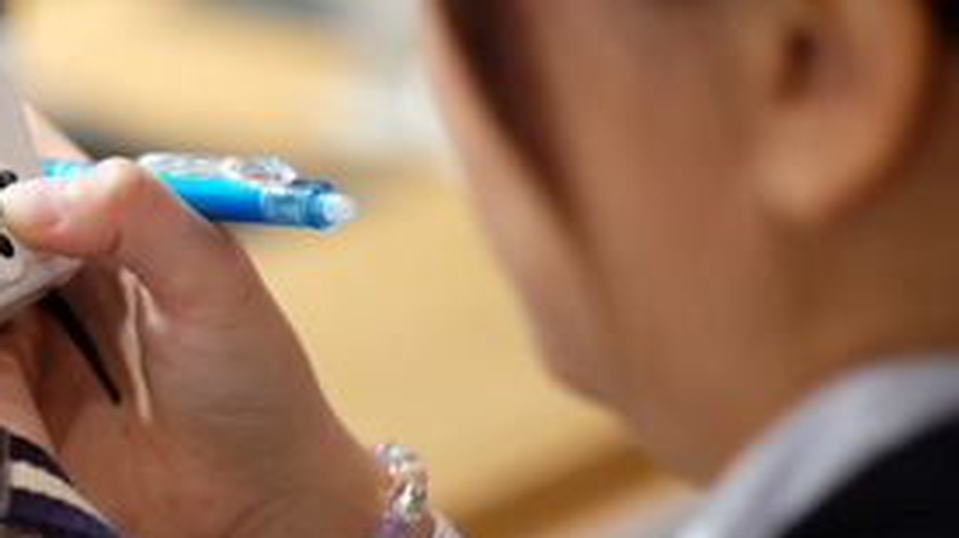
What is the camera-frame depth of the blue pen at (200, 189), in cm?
103.4
